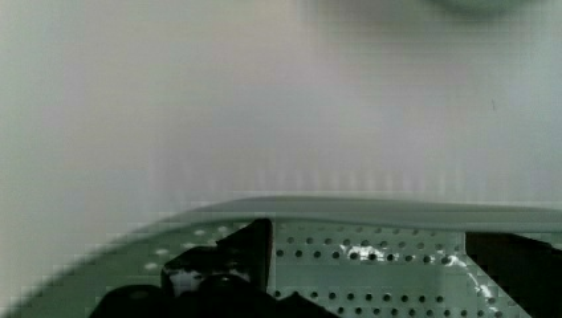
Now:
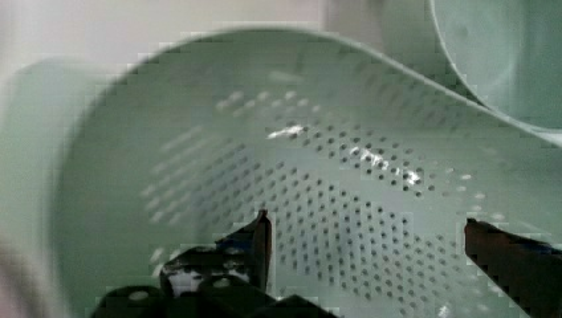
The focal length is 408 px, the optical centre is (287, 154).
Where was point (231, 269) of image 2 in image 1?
on the gripper
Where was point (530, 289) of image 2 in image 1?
on the gripper
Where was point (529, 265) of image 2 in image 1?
on the gripper
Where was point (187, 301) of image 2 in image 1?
on the gripper
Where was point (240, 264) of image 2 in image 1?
on the gripper
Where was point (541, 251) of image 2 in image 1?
on the gripper
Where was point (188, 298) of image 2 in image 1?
on the gripper
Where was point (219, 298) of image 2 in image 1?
on the gripper
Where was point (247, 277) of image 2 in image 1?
on the gripper
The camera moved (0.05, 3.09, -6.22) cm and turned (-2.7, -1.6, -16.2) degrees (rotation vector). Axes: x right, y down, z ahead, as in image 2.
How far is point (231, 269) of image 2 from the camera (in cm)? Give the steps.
Same point in image 1: it moves with the camera, so can't triangulate
Estimated depth ~ 10.9 cm
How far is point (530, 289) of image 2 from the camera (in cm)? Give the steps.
Same point in image 1: it moves with the camera, so can't triangulate
Estimated depth ~ 12.7 cm
